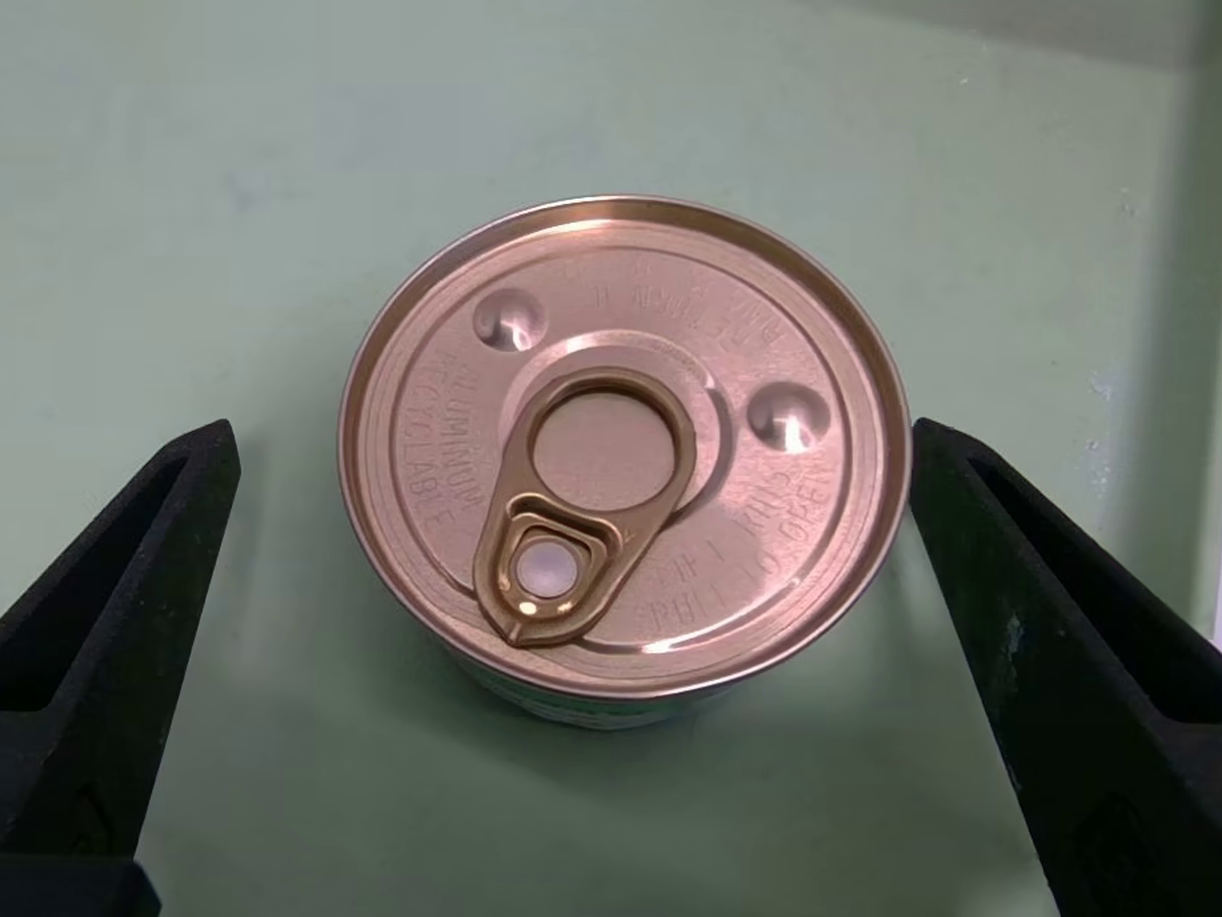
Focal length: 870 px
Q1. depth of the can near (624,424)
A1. Maybe 104 millimetres.

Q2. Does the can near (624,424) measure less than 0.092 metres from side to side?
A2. yes

